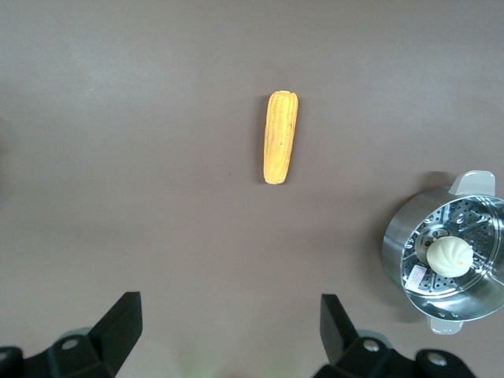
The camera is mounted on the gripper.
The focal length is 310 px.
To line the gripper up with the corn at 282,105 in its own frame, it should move 0.06 m right and 0.16 m up.
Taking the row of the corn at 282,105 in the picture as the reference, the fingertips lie below it.
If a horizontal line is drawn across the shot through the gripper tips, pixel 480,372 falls below it.
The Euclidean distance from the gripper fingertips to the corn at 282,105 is 0.39 m.
